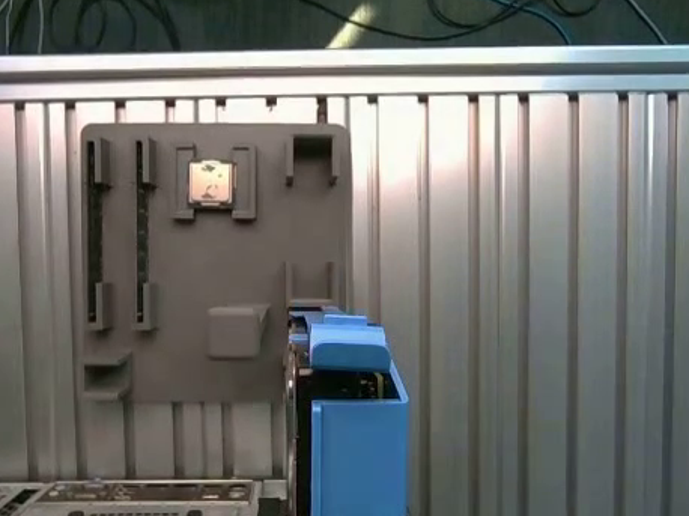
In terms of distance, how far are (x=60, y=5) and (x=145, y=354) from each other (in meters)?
1.12

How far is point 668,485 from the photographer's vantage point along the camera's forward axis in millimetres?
487

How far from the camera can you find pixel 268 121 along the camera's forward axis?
0.47 meters

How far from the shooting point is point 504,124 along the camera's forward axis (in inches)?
19.03

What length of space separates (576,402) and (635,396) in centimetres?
4.8

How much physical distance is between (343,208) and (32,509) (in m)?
0.32

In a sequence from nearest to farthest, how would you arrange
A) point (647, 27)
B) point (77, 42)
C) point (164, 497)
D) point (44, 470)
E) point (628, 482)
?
1. point (164, 497)
2. point (44, 470)
3. point (628, 482)
4. point (77, 42)
5. point (647, 27)

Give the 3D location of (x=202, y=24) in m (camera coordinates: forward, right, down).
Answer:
(1.290, -0.308, -0.502)

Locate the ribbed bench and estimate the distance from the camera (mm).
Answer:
[572, 304], 484 mm

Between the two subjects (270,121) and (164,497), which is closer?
(164,497)

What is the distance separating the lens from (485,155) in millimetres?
482

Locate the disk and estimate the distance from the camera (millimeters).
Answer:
[354,431], 116 millimeters

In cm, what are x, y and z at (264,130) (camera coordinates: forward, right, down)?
(46.1, -6.3, -9.8)

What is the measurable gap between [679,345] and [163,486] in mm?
421

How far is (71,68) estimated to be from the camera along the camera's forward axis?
457mm

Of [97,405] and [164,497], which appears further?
[97,405]

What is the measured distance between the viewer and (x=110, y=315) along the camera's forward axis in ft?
1.45

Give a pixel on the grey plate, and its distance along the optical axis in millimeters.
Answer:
[167,334], 453 millimeters

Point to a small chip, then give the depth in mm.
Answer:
(214, 182), 445 mm

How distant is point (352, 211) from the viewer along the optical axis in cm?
47.1

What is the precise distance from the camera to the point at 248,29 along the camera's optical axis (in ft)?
4.26
